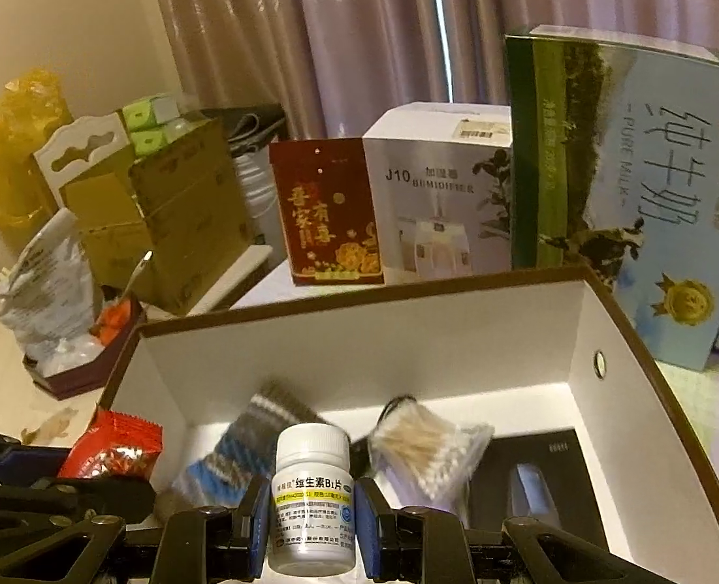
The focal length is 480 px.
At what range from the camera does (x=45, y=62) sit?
126.0 cm

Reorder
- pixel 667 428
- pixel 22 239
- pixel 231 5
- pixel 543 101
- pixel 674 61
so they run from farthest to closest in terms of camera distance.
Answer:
pixel 231 5 > pixel 22 239 > pixel 543 101 > pixel 674 61 > pixel 667 428

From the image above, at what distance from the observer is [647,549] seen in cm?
23.1

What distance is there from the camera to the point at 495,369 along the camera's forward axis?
378 millimetres

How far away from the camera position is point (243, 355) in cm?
36.0

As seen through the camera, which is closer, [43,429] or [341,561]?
[341,561]

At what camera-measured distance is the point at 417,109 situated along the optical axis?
0.46 m

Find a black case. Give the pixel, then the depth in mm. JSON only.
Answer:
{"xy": [529, 487], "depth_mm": 268}

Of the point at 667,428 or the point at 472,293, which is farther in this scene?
the point at 472,293

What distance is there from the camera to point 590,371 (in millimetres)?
339

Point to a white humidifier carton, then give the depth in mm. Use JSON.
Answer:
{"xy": [437, 194], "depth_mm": 423}

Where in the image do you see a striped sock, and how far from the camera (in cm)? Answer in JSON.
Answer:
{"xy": [240, 442], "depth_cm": 34.2}

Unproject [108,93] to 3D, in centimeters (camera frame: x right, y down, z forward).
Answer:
(-87.7, -76.2, 150.8)

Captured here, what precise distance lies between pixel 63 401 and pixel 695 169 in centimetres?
110.0

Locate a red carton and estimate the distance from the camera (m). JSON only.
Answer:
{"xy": [329, 214], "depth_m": 0.505}

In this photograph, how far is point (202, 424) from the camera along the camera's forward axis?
0.40 metres

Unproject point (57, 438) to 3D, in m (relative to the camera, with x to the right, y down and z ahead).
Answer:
(-0.588, 0.268, 0.786)

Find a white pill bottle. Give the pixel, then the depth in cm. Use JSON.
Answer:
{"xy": [311, 501], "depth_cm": 12.0}

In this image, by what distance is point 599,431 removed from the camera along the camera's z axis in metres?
0.32

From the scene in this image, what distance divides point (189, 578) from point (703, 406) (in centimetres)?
43.7

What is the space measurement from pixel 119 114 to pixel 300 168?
1.12 metres

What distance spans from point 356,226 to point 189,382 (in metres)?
0.24

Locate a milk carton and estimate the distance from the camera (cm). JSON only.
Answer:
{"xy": [639, 181], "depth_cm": 32.1}
